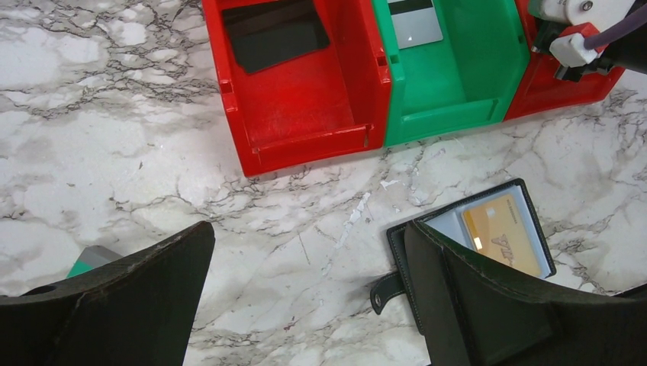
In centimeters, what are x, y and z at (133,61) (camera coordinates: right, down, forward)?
(-16.9, -11.0, 28.6)

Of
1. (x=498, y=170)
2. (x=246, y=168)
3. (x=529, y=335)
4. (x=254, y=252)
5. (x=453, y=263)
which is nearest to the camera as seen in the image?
(x=529, y=335)

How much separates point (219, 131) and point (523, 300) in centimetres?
27.5

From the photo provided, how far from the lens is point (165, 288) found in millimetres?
102

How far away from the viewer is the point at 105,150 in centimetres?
27.6

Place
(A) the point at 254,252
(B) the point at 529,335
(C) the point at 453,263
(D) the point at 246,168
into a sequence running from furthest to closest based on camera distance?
(A) the point at 254,252 → (D) the point at 246,168 → (C) the point at 453,263 → (B) the point at 529,335

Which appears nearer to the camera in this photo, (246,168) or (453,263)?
(453,263)

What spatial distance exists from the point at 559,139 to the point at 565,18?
0.203 meters

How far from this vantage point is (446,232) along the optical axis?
310mm

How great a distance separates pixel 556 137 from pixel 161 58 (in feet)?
1.321

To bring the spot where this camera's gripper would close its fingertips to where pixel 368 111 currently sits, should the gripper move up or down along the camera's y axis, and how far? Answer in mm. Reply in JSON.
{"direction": "up", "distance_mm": 80}

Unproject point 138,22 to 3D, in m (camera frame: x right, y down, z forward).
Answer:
(-0.167, -0.145, 0.289)

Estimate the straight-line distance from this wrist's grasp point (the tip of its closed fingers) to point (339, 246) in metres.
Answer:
0.159

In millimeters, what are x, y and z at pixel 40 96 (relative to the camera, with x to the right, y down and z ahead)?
(-238, -75, 271)

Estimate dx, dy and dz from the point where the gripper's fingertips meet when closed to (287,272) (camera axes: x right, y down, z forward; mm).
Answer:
(-28, 57, 144)

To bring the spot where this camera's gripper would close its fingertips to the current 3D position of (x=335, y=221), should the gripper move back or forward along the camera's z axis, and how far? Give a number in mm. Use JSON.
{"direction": "forward", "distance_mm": 155}

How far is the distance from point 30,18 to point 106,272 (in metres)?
0.314

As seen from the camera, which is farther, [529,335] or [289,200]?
[289,200]

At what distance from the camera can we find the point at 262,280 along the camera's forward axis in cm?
28.9

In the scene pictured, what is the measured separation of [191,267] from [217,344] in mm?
192

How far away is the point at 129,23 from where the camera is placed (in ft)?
0.945

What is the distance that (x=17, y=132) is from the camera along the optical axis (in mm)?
266

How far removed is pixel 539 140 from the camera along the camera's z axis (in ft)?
1.141

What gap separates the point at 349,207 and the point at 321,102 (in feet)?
0.330

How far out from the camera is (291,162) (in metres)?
0.277

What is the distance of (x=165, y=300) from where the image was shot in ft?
0.336
